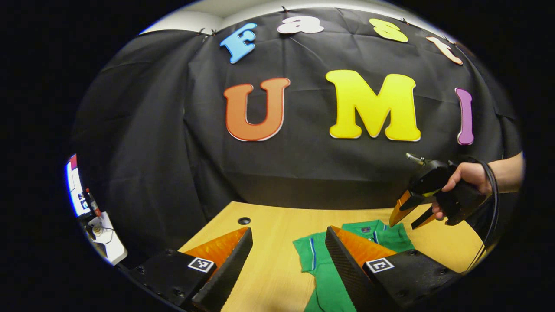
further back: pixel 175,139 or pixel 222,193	Pixel 222,193.
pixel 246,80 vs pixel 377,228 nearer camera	Pixel 377,228.
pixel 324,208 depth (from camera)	0.50 metres.
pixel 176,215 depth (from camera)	0.45 metres.
